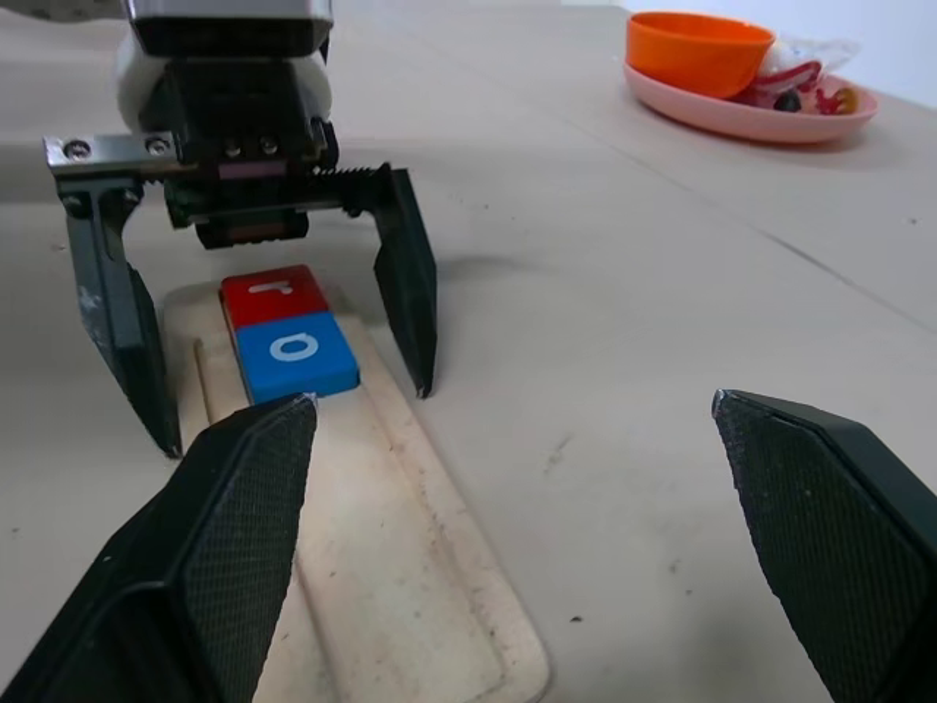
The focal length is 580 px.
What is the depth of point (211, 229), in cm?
19.1
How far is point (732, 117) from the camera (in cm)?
39.1
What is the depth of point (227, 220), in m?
0.19
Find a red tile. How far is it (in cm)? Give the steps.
Location: (278, 293)
Opposite edges: (224, 305), (317, 285)
Apparent size = sqrt((317 - 224)^2 + (305 - 285)^2) = 95 px
True size: about 3.2 cm
Distance = focal length * true size / apparent size = 580 * 3.2 / 95 = 19.5 cm
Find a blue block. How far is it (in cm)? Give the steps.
Location: (295, 355)
Opposite edges: (242, 369), (348, 348)
Apparent size = sqrt((348 - 242)^2 + (369 - 348)^2) = 108 px
True size: about 3.2 cm
Distance = focal length * true size / apparent size = 580 * 3.2 / 108 = 17.2 cm
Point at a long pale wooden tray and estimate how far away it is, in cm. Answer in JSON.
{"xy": [401, 614], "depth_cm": 12.6}
